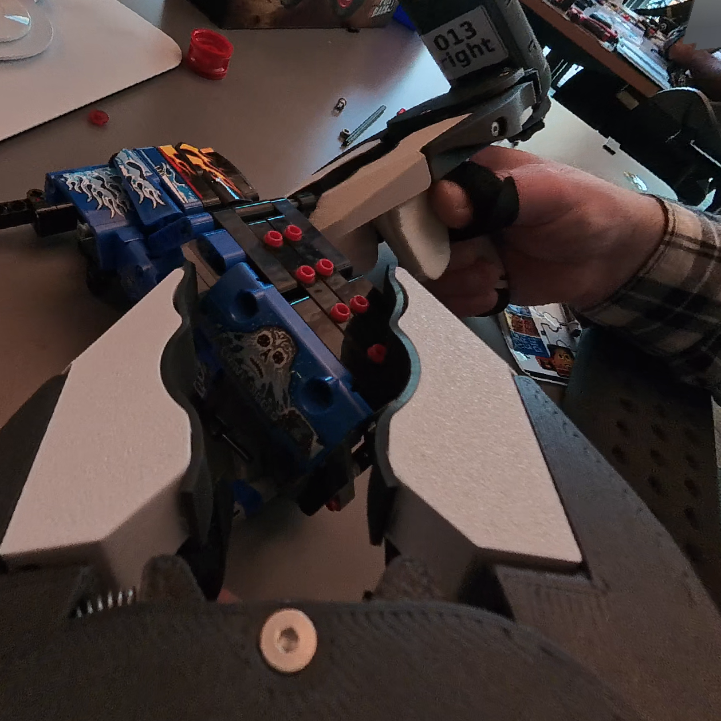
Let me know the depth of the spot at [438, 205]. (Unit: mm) 207 millimeters
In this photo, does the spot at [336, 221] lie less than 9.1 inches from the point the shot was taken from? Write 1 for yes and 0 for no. 1
